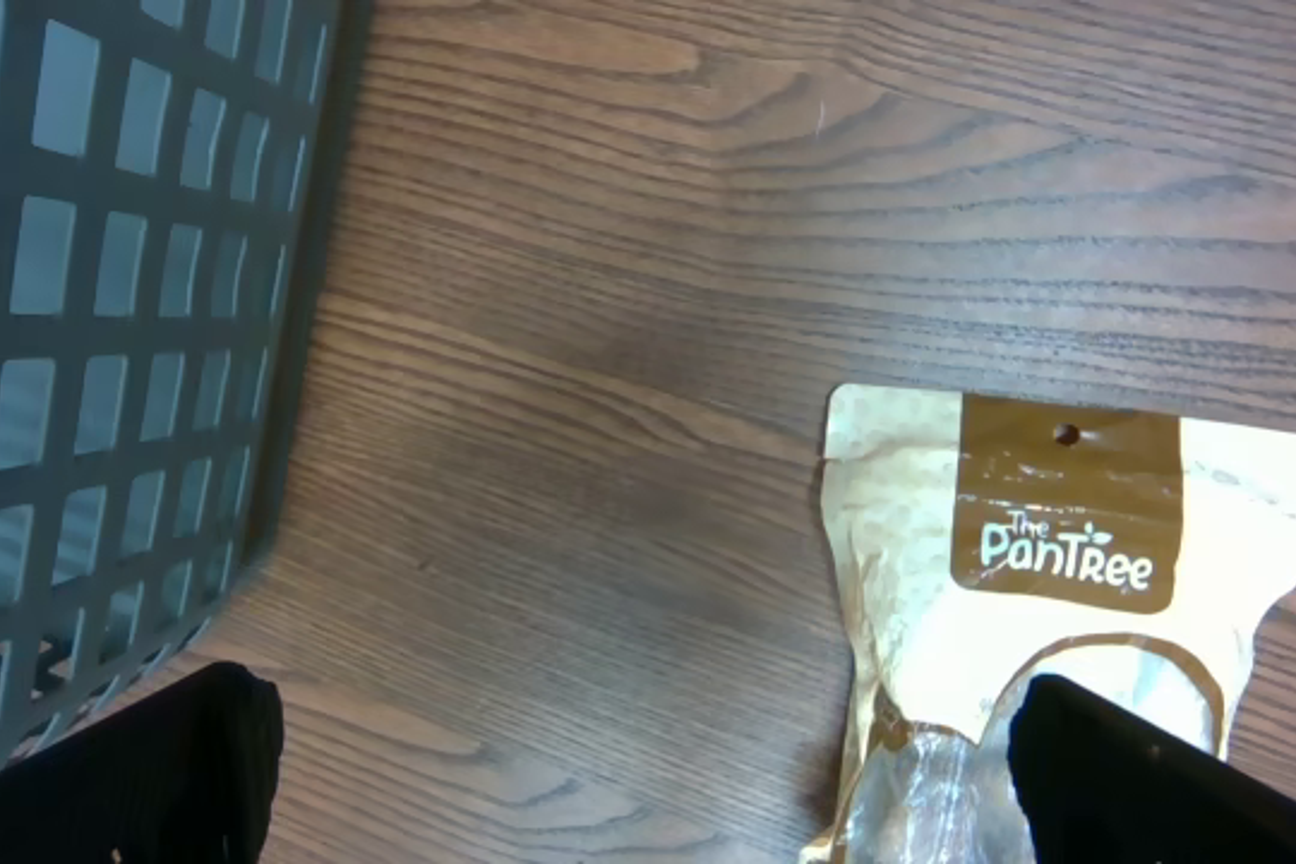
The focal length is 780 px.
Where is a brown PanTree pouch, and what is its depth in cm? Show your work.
Pixel: (1074, 541)
Opposite edges: (845, 623), (1250, 646)
Apparent size = sqrt((1250 - 845)**2 + (646 - 623)**2) = 406 px
Real size ~ 13.1 cm
Distance = focal length * real size / apparent size = 780 * 13.1 / 406 = 25.2 cm
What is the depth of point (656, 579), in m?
0.301
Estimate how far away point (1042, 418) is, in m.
0.260
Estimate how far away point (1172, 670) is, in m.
0.250
